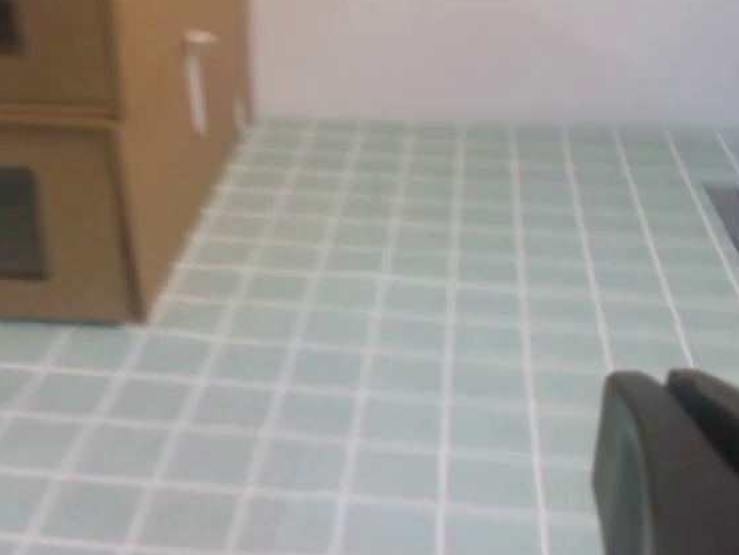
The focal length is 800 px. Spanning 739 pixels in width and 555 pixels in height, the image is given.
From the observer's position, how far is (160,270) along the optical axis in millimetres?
540

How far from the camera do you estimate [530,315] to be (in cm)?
53.7

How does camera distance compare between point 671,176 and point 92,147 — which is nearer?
point 92,147

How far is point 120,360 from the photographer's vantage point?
0.487 metres

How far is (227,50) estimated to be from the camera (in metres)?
0.674

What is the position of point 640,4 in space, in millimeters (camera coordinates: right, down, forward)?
(243, -245, 736)

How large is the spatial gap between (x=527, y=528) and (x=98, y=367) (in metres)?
0.264

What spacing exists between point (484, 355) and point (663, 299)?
143mm

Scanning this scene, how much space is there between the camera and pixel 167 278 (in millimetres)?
558

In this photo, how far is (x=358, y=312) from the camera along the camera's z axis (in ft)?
1.756

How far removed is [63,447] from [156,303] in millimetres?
134

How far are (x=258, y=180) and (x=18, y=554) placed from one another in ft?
1.289

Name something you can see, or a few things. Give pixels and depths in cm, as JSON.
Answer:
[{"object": "pale wall", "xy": [492, 30], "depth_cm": 75.6}]

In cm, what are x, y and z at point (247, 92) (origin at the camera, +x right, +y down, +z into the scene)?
(-11.8, -17.9, 78.0)

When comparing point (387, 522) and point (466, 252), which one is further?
point (466, 252)

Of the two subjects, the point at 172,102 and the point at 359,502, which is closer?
the point at 359,502

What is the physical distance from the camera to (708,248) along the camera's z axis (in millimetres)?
613

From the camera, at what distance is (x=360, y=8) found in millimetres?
751
